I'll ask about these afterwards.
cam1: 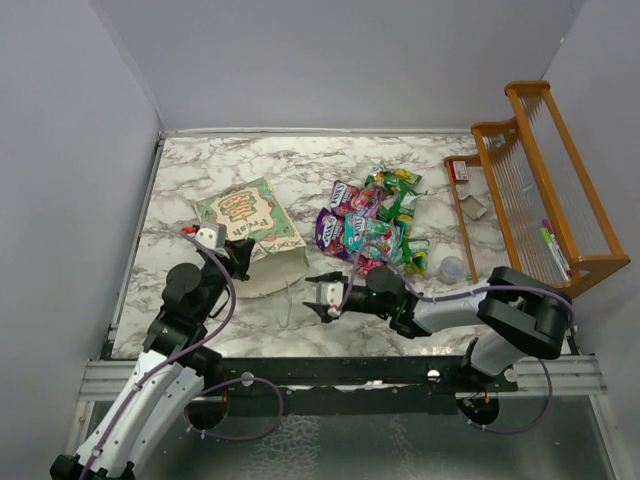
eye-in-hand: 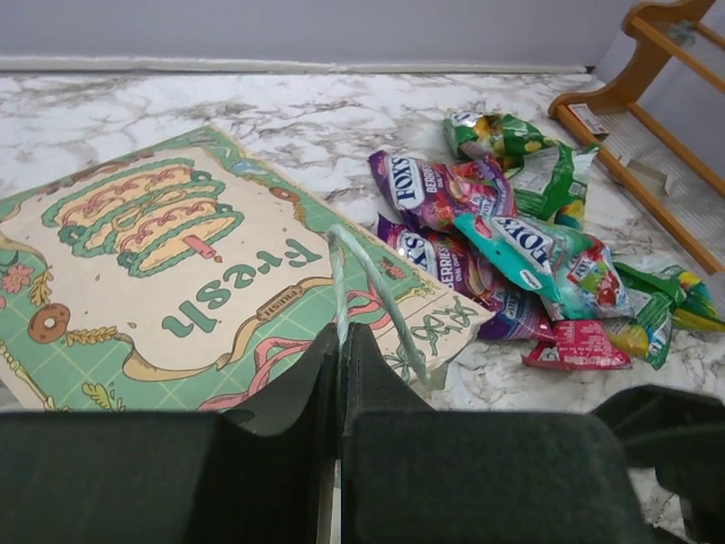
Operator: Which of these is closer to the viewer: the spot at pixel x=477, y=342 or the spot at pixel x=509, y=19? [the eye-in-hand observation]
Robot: The spot at pixel x=477, y=342.
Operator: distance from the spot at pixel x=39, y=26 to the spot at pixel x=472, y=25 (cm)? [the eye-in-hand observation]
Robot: 59.3 cm.
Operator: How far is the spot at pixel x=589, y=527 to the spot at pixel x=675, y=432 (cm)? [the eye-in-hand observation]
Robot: 22.3 cm.
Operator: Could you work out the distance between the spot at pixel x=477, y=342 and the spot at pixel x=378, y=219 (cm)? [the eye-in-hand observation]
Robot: 15.5 cm.
